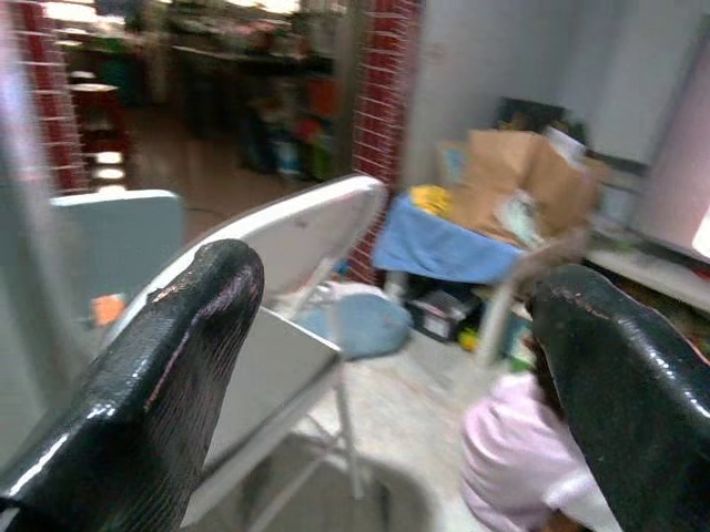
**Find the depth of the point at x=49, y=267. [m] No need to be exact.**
0.33 metres.

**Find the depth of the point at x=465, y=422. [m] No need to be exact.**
1.03 metres.

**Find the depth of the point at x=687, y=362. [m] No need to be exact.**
0.06 metres.

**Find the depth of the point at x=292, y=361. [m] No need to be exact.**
0.80 metres.

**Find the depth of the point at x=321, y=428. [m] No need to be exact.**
1.07 metres.

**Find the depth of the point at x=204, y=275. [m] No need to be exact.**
0.08 metres.

